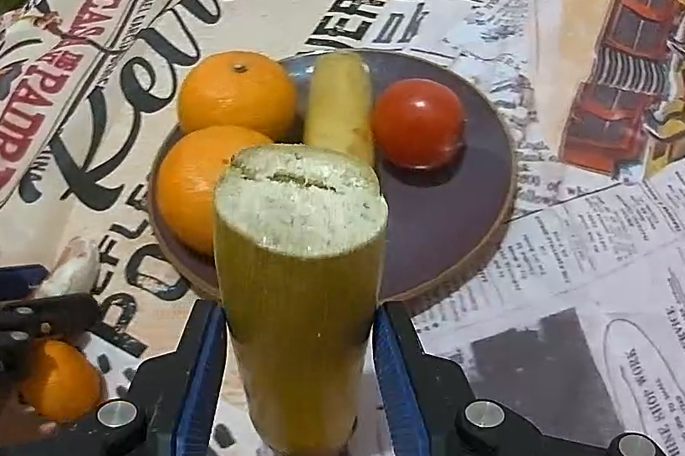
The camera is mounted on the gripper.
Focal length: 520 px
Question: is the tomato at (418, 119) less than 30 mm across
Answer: no

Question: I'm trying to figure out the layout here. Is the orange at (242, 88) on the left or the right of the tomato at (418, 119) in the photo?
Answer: left

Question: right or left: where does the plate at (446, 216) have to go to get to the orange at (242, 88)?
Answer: left

